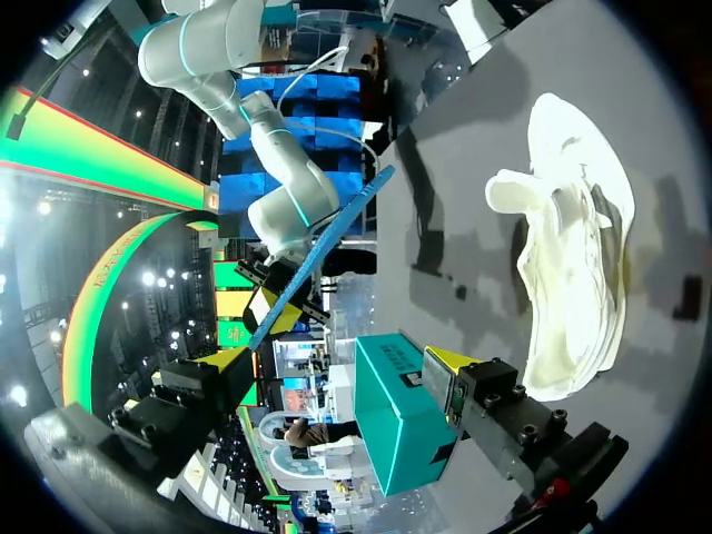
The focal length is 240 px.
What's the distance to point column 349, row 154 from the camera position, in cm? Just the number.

224.4

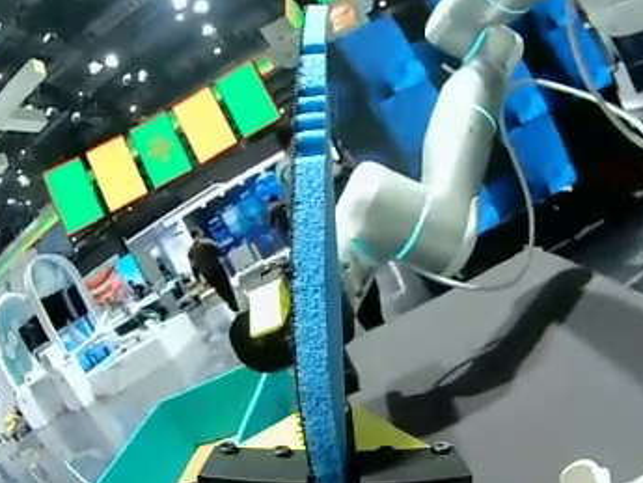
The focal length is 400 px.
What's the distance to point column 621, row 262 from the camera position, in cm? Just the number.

190.2

